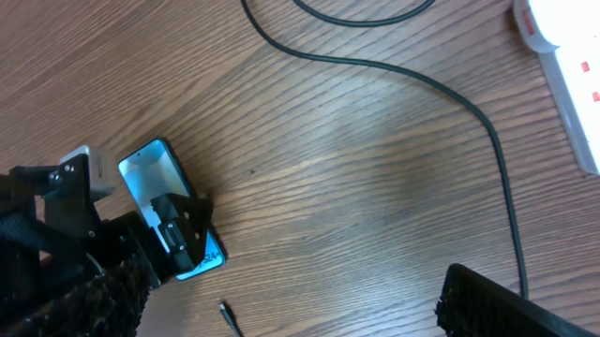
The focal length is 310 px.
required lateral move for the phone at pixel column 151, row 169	left
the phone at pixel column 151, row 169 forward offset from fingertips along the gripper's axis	23.4 cm
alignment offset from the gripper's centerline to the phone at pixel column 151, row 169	left 16.5 cm, down 7.3 cm
